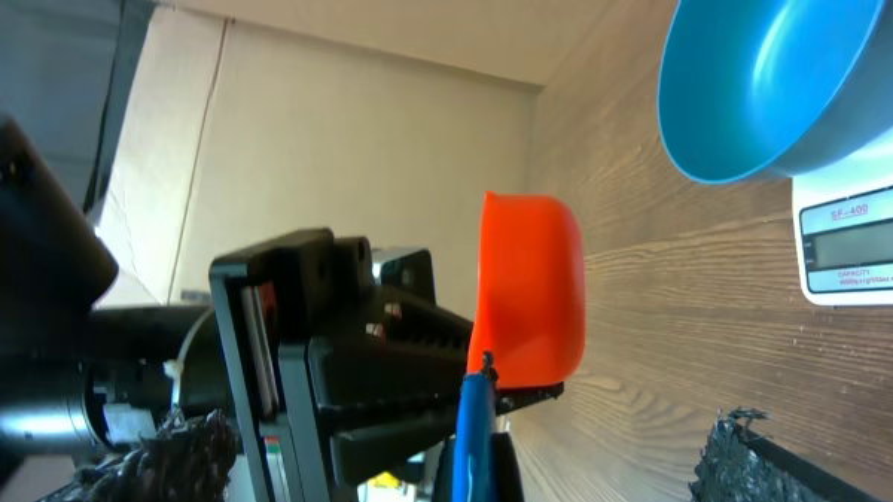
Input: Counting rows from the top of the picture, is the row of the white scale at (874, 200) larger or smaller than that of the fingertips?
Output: smaller
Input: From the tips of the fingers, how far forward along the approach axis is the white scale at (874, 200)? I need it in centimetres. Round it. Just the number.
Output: 19
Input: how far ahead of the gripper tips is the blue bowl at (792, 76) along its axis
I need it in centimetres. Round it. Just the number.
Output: 27
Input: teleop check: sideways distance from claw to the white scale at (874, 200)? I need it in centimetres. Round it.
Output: 22 right
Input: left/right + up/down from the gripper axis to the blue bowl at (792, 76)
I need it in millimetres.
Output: 210 right, 53 up
